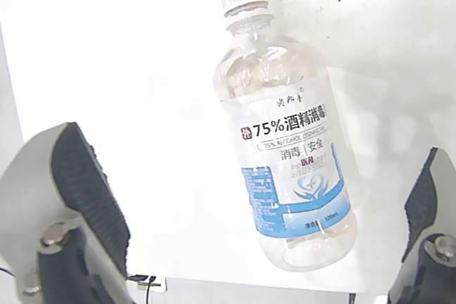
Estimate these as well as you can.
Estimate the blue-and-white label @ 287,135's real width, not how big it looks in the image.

5.7 cm.

